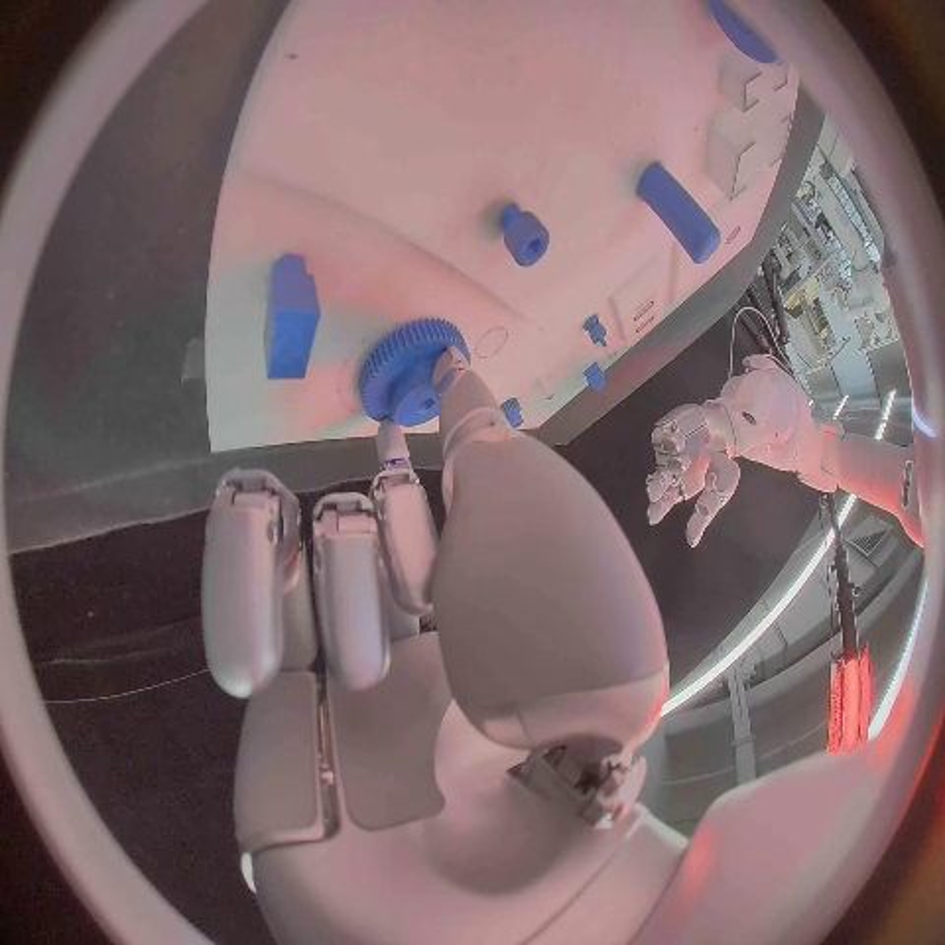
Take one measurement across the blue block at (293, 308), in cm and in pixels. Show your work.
Real size ≈ 3.0 cm
Edge pixels: (287, 378), (298, 256)
Apparent size = sqrt((298 - 287)^2 + (378 - 256)^2) = 122 px
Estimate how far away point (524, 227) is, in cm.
6.8
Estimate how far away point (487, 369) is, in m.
0.181
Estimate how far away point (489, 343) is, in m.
0.156
